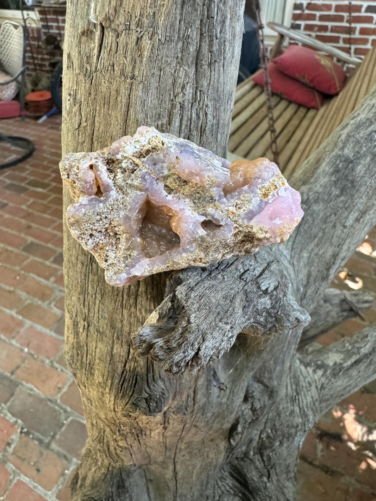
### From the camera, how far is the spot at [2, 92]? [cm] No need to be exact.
Looks like 338 centimeters.

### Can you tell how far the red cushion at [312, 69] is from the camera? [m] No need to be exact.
Approximately 2.64 meters.

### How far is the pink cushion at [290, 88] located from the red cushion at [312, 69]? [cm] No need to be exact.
Somewhere around 14 centimeters.

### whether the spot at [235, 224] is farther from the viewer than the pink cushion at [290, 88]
No.

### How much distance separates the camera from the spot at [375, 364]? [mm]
The spot at [375, 364] sits about 1684 millimeters away.

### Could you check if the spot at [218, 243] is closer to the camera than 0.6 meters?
No.

